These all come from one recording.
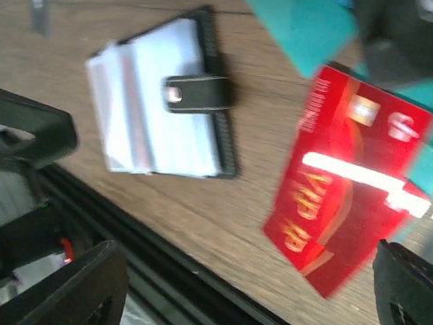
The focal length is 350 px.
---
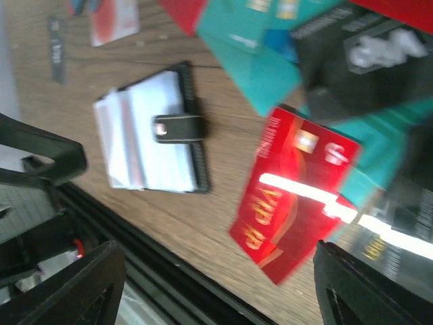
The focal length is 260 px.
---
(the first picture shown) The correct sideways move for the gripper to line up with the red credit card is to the right.
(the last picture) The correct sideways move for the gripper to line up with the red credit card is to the right.
